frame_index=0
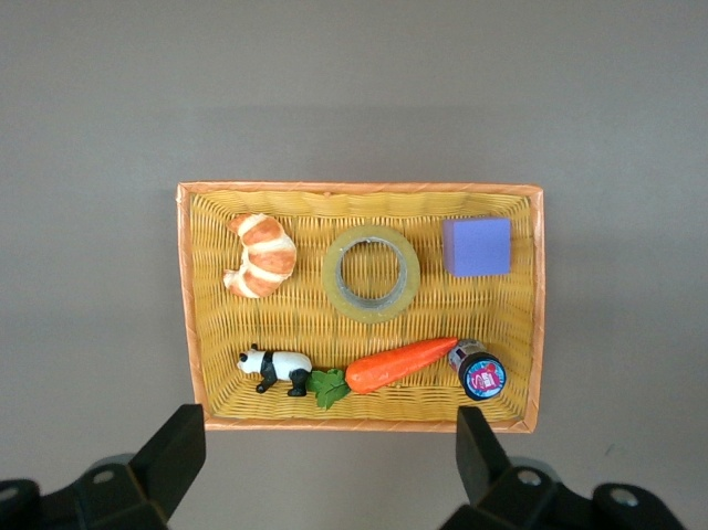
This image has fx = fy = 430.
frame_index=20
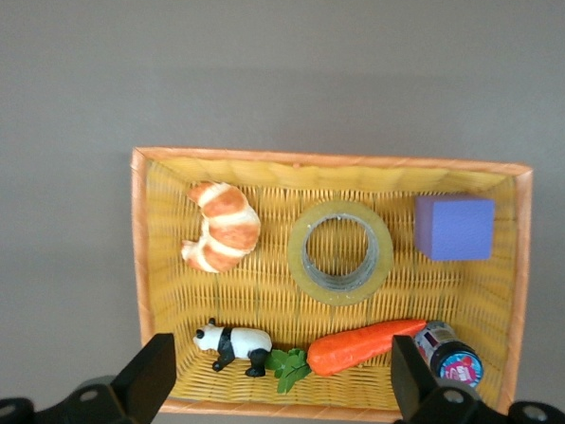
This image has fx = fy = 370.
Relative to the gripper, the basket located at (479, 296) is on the right.
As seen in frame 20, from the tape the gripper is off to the left.
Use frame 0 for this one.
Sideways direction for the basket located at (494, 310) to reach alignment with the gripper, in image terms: left.
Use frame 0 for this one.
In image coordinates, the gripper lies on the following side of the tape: left.
